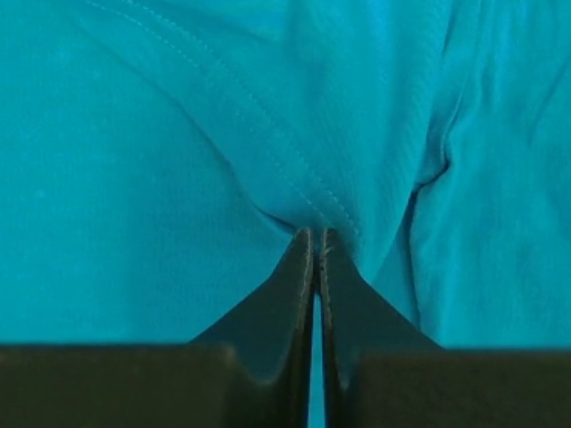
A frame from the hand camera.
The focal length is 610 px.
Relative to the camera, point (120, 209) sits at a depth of 18.7cm.
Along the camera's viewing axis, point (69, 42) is 18.3cm out.
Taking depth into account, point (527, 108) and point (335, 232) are 7.5cm apart.
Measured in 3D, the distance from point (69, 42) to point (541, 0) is 14.1cm.
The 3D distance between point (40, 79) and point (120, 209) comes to 4.6cm.
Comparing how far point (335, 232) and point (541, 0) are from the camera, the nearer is point (335, 232).
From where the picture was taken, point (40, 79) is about 18.5cm away.
